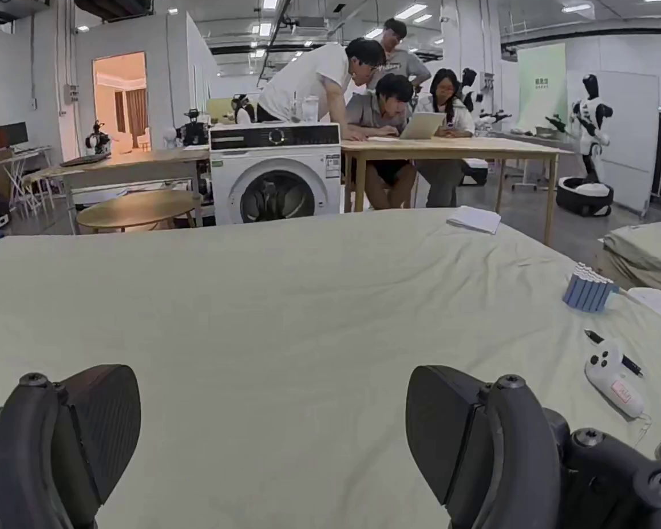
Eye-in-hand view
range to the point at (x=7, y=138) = 292 cm.
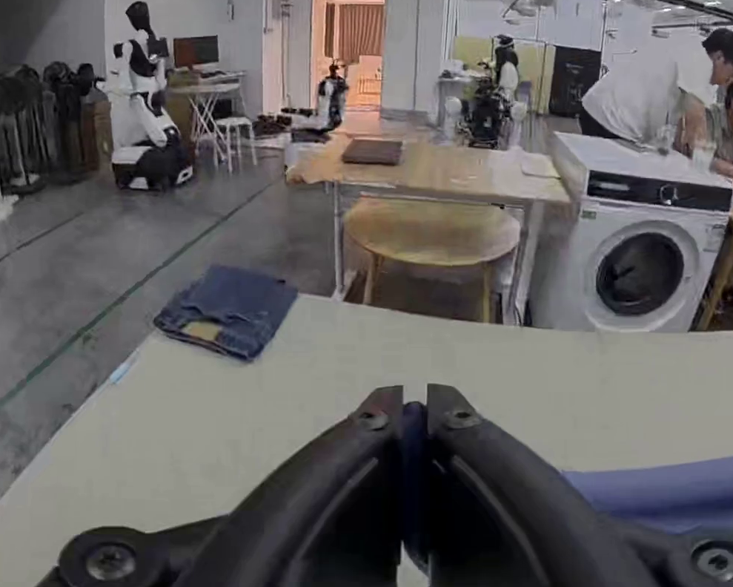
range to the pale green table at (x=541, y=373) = 81 cm.
